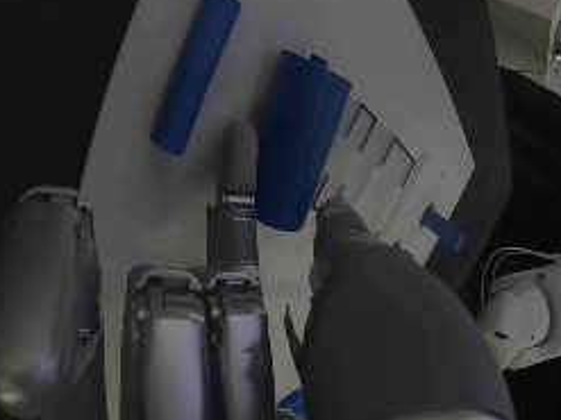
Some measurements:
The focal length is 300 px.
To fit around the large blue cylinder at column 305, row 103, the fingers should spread 29 mm.
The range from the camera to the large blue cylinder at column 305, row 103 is 115 mm.
